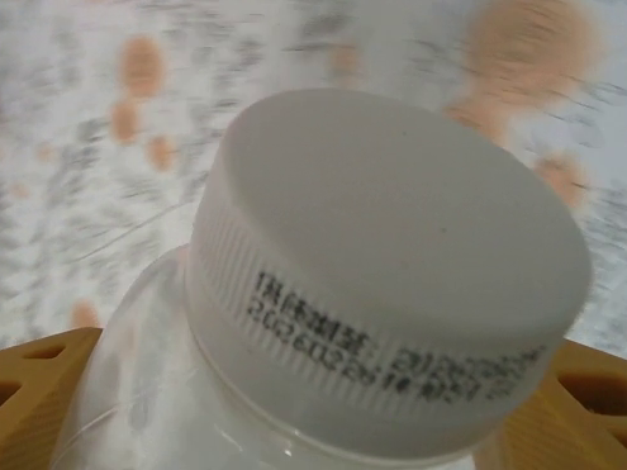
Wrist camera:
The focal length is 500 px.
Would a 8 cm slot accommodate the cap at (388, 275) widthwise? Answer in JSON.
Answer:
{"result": true}
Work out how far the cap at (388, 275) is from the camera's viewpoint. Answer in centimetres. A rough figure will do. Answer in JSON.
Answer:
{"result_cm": 5}
